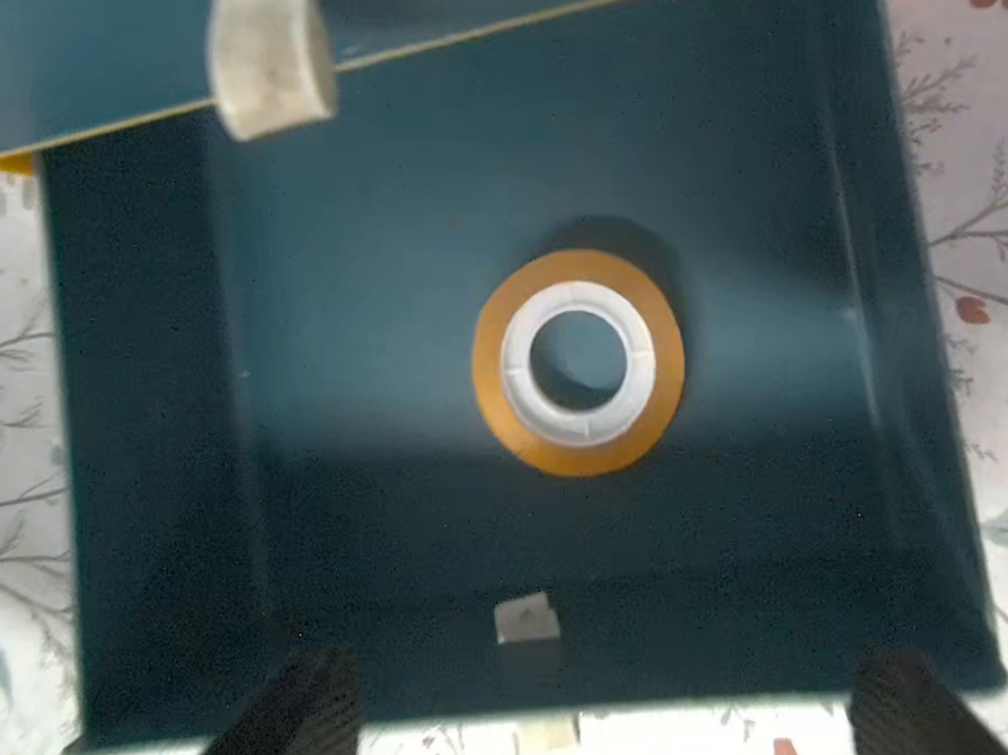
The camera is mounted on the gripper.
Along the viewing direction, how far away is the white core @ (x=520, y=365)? about 20.7 cm
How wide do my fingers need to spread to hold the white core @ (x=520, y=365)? about 4.2 cm
